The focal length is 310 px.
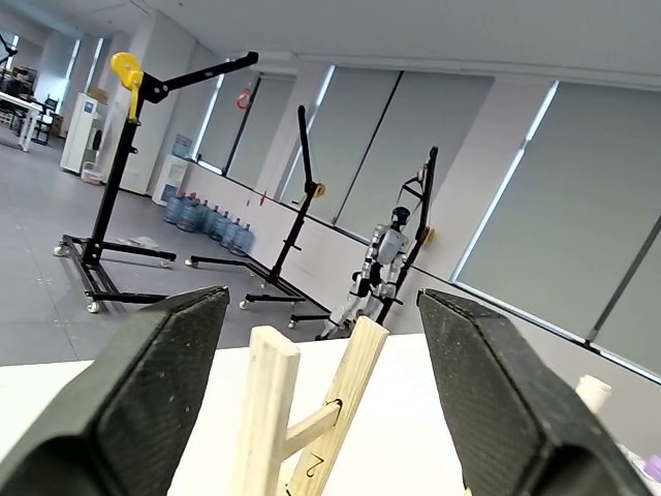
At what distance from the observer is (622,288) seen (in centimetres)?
200.2

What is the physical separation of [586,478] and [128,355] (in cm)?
8.0

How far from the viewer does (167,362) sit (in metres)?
0.07

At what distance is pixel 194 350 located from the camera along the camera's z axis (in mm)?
78

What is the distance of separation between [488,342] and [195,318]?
2.65 inches

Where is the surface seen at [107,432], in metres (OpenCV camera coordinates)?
(-0.037, 0.027, 0.052)

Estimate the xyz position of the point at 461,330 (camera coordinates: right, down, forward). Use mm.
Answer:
(30, 14, 73)

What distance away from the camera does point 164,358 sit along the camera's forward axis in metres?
0.07

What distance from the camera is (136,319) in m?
0.07

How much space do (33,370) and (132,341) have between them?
0.49 meters

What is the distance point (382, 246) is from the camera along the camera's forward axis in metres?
2.12

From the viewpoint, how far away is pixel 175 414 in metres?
0.07

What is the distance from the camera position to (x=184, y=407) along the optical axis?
0.242 feet

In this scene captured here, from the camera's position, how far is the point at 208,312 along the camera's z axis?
0.282ft

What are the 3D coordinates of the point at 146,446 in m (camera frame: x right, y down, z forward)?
(-0.036, 0.035, 0.062)

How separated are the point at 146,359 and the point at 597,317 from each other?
269.8 cm

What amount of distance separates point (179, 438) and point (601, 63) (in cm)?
287.1
